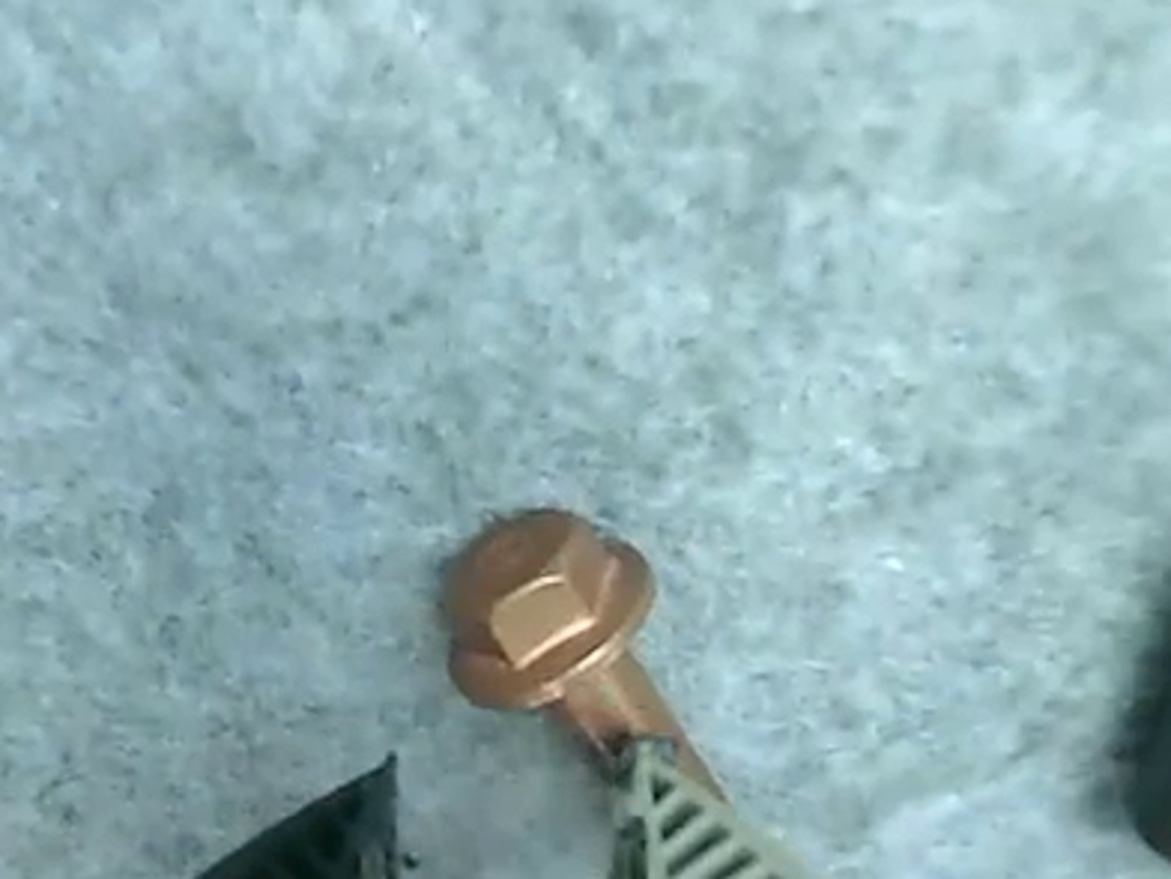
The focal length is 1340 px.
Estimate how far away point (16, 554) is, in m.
0.140
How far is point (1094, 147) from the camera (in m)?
0.110
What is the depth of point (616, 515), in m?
0.130
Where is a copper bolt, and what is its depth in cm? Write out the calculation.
Position in the image: (548, 599)
Opposite edges: (568, 723), (637, 551)
Size in pixels = √((637 - 568)² + (723 - 551)²) = 185 px
Physical size ≈ 1.9 cm
Distance from the camera = focal length · physical size / size in pixels = 1340 · 1.9 / 185 = 13.8 cm
